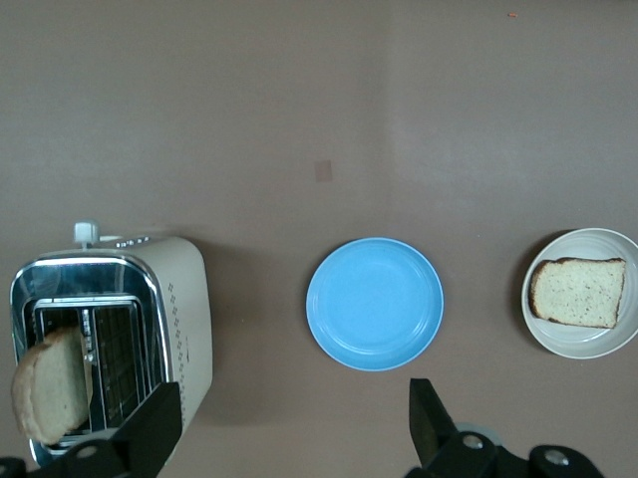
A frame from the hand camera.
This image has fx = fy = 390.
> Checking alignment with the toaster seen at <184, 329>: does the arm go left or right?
left
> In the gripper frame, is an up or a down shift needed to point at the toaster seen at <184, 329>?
down
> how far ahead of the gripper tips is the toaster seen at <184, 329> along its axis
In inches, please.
11.0
